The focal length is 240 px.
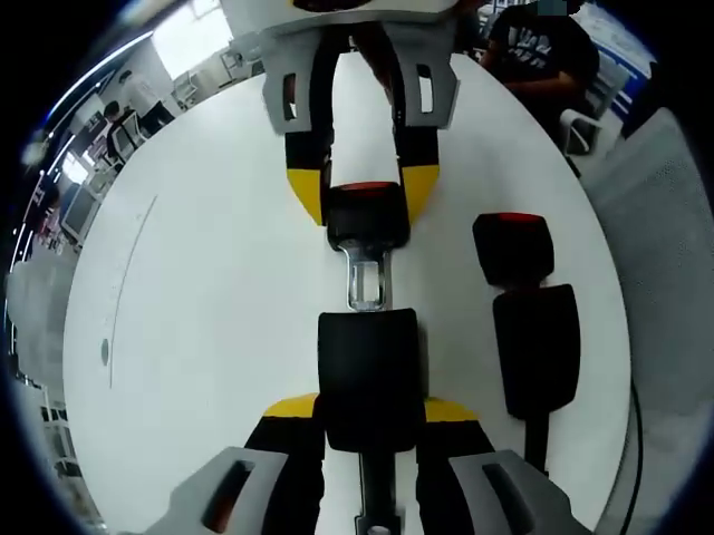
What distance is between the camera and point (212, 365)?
0.462 feet

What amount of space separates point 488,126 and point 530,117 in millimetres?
103

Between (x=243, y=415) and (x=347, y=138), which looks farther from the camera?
(x=347, y=138)

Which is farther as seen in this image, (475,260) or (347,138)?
(347,138)

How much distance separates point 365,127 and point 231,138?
0.19 meters

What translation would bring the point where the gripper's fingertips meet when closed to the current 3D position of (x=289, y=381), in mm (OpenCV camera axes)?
(-53, 3, 18)

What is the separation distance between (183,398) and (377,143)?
0.29 metres

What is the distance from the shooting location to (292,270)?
0.16 m

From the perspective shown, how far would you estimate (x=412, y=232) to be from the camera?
0.523 feet

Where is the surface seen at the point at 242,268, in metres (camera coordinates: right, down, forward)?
(-0.098, -0.012, 0.165)

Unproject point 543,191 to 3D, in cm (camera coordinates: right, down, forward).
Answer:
(16.3, -8.6, 16.4)

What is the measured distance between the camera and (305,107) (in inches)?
3.61

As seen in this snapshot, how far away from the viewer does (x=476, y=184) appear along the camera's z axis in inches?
6.71

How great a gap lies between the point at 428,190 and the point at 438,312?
0.240ft

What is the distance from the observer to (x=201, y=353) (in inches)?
5.69

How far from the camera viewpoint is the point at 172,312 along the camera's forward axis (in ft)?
0.52

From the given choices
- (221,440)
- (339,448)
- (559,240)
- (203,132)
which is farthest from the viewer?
(203,132)

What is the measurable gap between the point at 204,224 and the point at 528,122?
0.40 meters

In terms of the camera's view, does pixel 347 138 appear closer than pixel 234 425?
No

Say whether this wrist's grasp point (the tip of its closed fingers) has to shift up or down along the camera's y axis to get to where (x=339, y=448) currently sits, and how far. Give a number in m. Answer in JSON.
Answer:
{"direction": "down", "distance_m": 0.022}

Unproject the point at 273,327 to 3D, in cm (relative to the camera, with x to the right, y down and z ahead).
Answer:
(-6.3, 2.9, 14.7)

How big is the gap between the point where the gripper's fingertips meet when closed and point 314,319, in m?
0.06

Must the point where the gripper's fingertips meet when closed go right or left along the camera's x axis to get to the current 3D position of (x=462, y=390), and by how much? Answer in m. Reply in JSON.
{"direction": "right", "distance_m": 0.051}

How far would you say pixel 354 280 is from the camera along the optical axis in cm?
14.7

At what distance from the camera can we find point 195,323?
15.3 cm

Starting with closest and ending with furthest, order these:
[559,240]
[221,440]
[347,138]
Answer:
[221,440], [559,240], [347,138]

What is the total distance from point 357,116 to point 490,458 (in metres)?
0.30
